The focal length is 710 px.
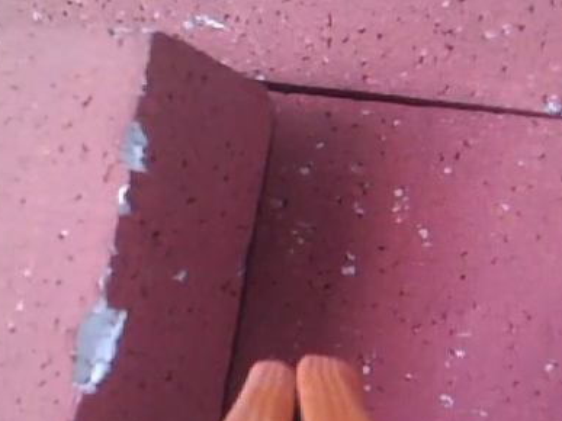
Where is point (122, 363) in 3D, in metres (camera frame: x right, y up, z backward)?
(-0.034, -0.033, -0.156)

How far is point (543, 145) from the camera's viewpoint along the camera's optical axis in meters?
0.179

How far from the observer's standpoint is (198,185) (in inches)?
6.78

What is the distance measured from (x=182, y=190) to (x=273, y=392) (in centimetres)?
7.5

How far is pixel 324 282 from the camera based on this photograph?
19.4 centimetres

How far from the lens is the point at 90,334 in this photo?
0.152 m

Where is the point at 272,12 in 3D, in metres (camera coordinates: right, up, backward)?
(-0.002, 0.056, -0.205)

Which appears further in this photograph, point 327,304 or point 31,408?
point 327,304

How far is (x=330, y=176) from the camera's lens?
19.6 cm

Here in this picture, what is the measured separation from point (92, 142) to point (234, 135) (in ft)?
0.133

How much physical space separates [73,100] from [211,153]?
0.112ft

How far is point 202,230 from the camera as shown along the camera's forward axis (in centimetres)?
17.6

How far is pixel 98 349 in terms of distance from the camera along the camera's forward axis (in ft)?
0.498

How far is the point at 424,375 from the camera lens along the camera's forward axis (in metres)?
0.183

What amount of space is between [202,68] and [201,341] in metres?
0.068

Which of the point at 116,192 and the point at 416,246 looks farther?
the point at 416,246

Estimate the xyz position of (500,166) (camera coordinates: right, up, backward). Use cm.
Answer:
(5.6, 1.1, -18.2)

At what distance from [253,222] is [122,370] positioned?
5.9 cm

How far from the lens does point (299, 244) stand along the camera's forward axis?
0.197 meters

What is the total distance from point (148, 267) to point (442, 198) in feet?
0.255

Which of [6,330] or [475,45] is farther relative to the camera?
[475,45]
